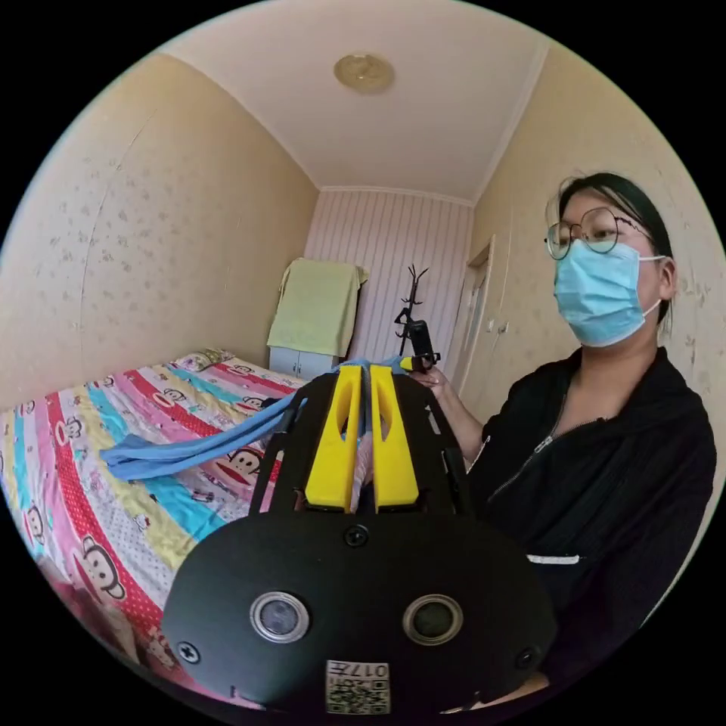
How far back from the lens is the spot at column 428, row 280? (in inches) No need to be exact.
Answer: about 112 in
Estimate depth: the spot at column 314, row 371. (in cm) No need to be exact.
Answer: about 273 cm
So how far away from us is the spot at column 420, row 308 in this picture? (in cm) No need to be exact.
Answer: about 291 cm
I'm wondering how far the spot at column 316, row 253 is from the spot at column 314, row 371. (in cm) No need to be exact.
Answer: about 182 cm
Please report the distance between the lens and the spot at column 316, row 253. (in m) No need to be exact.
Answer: about 2.94 m
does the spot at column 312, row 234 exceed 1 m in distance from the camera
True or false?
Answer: true
